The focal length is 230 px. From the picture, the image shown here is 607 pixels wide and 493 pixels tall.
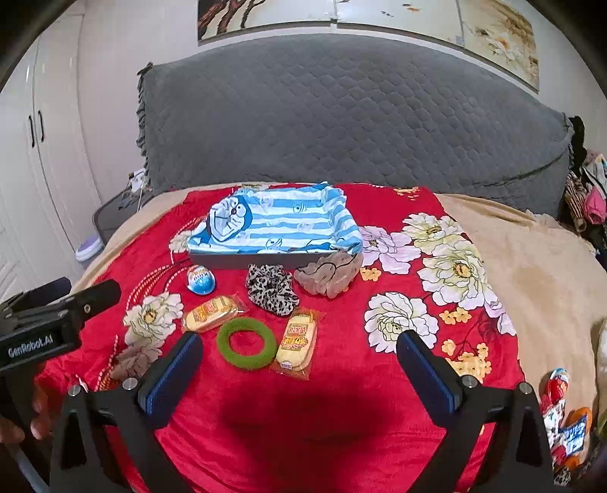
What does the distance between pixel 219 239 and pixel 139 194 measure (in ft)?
2.598

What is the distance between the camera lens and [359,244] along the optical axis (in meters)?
0.371

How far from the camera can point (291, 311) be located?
1.068 ft

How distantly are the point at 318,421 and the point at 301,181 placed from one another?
0.747 metres

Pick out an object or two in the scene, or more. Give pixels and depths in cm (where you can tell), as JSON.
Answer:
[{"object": "blue egg-shaped sweet", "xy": [200, 280], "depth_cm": 37.3}, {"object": "beige scrunchie", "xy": [328, 274], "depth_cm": 33.5}, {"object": "leopard scrunchie", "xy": [271, 289], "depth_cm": 34.5}, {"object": "green hair ring", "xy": [247, 343]}]

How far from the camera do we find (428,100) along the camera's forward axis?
574 millimetres

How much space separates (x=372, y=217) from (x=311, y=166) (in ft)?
1.173

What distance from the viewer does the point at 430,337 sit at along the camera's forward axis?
0.267m

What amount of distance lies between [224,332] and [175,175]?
2.629 feet

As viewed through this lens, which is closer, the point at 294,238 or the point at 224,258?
the point at 224,258

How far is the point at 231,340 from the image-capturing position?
0.298 metres

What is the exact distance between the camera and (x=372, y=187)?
0.654 m

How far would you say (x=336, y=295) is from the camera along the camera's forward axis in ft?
1.157

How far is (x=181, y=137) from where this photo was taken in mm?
720

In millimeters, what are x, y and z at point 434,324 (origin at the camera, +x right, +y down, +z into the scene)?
(187, 84, 283)

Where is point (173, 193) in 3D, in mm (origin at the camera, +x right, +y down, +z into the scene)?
(-507, -284, 789)

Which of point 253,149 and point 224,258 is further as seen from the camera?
point 253,149

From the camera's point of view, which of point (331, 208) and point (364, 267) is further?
point (331, 208)
